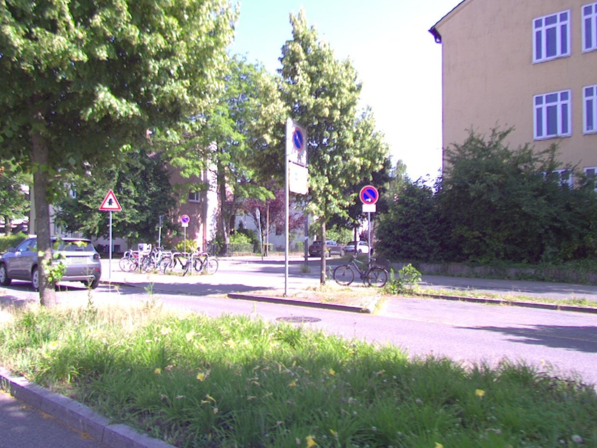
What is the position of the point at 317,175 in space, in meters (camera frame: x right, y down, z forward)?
(0.51, -1.30, 13.52)

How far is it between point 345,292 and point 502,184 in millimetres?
8141

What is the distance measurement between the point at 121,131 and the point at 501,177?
13.9 m

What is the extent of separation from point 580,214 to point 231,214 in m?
27.5

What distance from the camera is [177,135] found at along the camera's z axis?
7714 mm

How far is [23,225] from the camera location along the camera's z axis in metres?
49.0

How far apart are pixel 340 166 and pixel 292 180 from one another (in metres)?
1.75

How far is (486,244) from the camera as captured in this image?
18674 mm

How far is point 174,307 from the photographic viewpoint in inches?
455

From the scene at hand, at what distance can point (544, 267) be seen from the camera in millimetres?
17214

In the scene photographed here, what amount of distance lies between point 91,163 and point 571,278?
15.4m

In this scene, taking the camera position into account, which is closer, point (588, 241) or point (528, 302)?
point (528, 302)

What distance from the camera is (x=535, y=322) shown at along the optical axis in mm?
10169

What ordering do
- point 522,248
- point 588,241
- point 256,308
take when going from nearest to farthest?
point 256,308, point 588,241, point 522,248

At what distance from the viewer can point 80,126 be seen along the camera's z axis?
334 inches

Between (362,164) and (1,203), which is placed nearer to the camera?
(362,164)

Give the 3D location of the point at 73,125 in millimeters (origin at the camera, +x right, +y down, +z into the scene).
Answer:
(-4102, -1746, 8619)

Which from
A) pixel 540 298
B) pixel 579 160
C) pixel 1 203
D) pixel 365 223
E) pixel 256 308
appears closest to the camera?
pixel 256 308

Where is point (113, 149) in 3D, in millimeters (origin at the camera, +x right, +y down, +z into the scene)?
(-2700, -1049, 6926)

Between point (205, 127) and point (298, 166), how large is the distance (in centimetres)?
617

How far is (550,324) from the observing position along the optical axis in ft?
32.2

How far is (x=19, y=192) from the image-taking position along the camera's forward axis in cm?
4772

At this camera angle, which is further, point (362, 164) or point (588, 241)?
point (588, 241)
